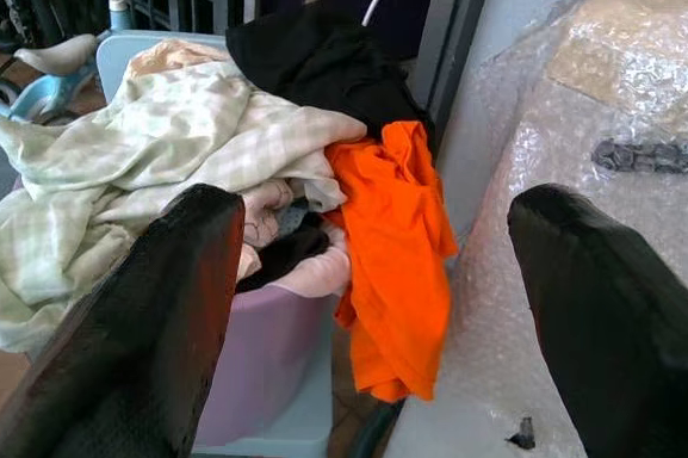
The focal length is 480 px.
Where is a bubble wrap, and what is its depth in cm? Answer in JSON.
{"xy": [624, 65], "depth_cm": 27.8}
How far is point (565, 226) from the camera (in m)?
0.082
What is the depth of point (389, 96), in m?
0.462
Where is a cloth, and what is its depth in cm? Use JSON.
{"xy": [394, 309], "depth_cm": 35.2}
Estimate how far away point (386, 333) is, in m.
0.363
